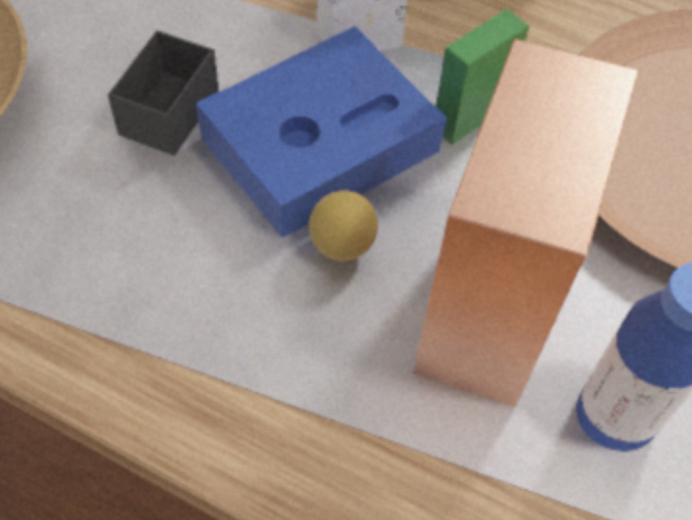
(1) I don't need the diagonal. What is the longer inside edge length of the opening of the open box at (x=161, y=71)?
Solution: 0.06 m
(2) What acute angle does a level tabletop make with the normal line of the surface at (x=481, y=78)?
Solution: 0 deg
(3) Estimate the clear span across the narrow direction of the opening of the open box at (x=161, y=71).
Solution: 0.04 m
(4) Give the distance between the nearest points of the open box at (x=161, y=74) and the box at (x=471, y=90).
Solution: 0.15 m
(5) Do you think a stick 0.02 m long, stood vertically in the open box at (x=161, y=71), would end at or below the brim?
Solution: yes
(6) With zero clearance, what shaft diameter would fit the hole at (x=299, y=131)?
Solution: 0.03 m
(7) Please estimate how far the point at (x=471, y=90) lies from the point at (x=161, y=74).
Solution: 0.22 m
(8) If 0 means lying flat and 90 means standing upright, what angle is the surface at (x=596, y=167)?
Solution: 0 deg
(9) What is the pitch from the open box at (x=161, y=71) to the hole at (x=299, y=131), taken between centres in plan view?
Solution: 0.10 m
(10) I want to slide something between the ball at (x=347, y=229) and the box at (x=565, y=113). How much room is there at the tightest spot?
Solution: 0.05 m
